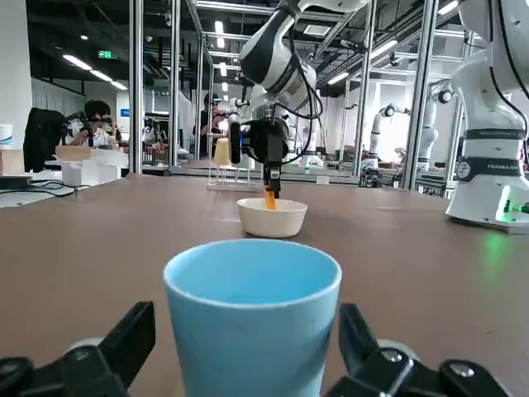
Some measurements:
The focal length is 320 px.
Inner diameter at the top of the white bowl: 9.7 centimeters
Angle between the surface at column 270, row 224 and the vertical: 9°
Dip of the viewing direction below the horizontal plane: 9°
